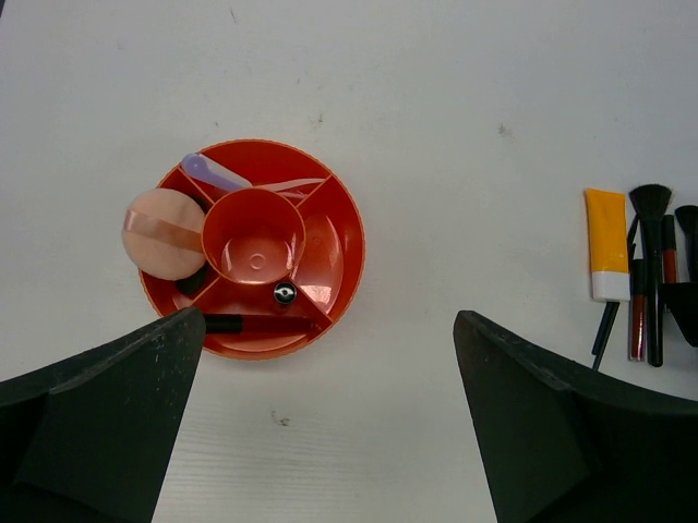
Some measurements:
Input: Does the TCP fall short of the black cap at [638, 267] after 8 cm along its heading? Reply YES or NO.
Output: YES
Input: How deep is the orange-white tube at [604, 206] relative to the fingertips, in the gripper's pointing direction, in cm?
Output: Approx. 24.3 cm.
Input: left or right of the jaws: the black cap at [638, 267]
Output: Right, I think.
Input: Estimate how far the orange-white tube at [604, 206] sits to the left or right of the gripper tips. In cm, please.
Output: 27.0 cm right or so.
